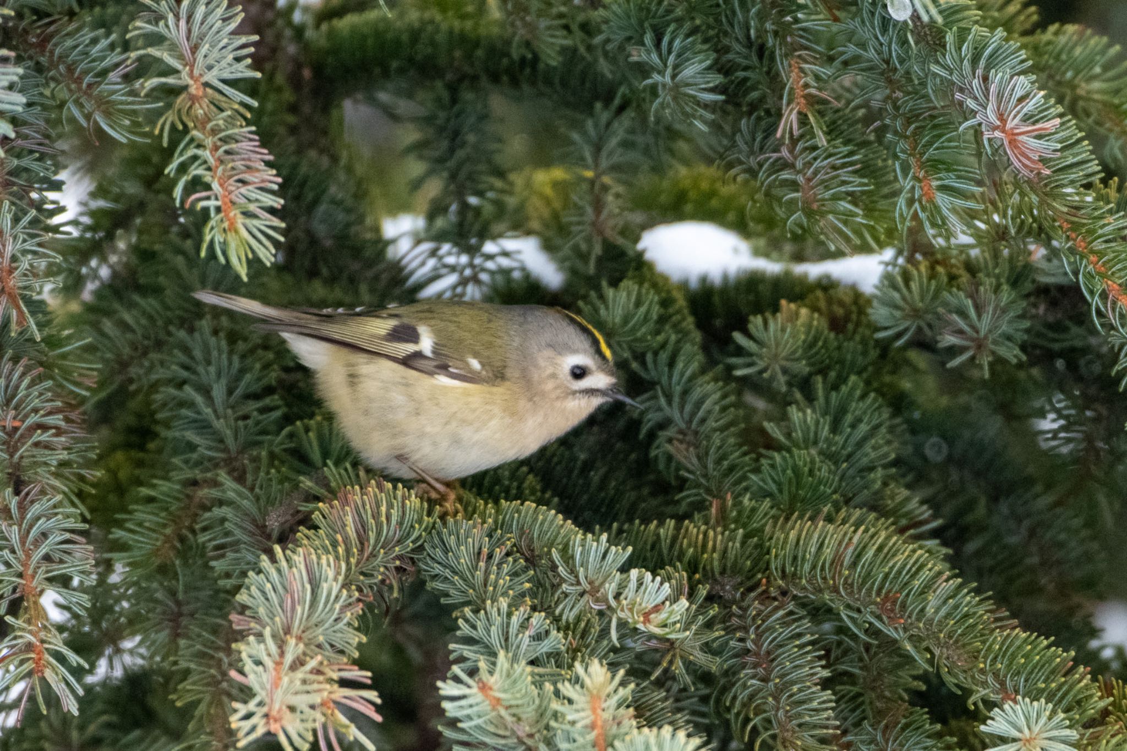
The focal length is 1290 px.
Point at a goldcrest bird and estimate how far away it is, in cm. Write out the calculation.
Pixel: (445, 378)
Endpoints: (195, 294), (635, 402)
Size in pixels = √((635 − 195)² + (402 − 294)²) = 453 px
Real size ≈ 9.8 cm
Depth = focal length × real size ÷ size in pixels = 1290 × 9.8 ÷ 453 = 27.9 cm
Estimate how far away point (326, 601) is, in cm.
18.4
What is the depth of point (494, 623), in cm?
19.2
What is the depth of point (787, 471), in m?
0.228
